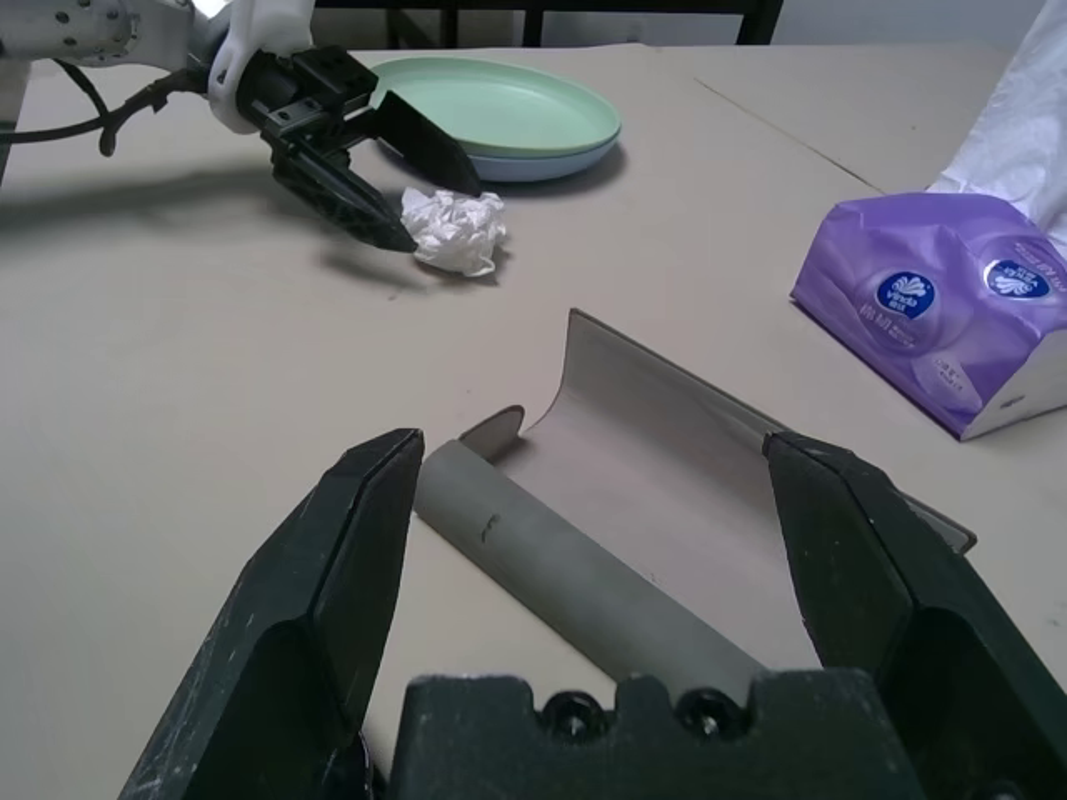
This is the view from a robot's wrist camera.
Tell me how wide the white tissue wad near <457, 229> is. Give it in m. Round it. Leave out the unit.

0.05

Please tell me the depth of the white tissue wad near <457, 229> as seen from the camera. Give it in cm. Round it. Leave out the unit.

33

